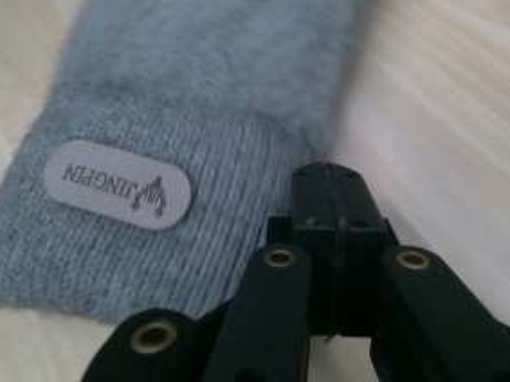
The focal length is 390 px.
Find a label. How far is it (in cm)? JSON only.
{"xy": [118, 186], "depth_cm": 9.8}
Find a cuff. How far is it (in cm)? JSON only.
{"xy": [200, 220], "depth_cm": 9.4}
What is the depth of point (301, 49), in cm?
12.6
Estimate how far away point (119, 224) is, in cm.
9.5
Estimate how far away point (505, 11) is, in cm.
14.4
